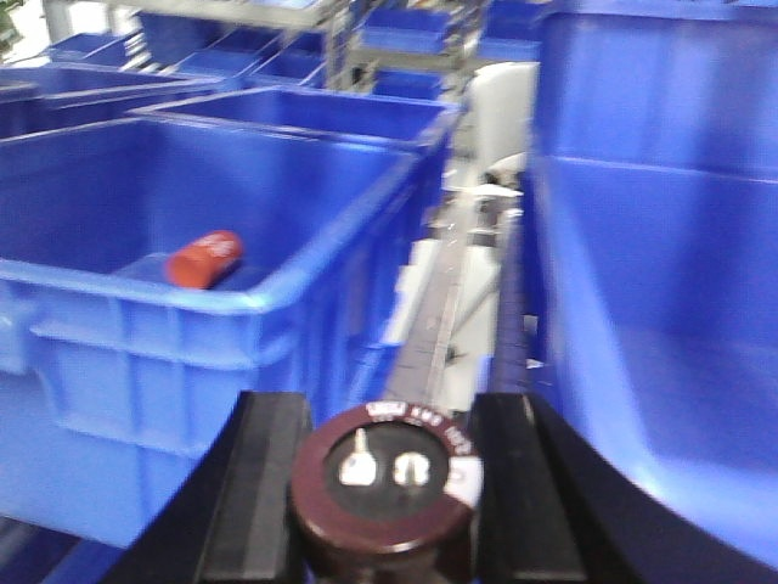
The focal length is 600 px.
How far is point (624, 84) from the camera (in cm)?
56.9
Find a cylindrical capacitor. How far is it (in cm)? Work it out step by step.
Location: (387, 479)
Opposite edges: (292, 492), (479, 492)
Apparent size = 479 - 292 = 187 px
Real size ≈ 2.7 cm
Distance from the camera = focal length * real size / apparent size = 600 * 2.7 / 187 = 8.7 cm
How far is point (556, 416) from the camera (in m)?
0.099
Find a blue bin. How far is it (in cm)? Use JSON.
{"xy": [141, 361], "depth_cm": 27.6}
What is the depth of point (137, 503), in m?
0.308
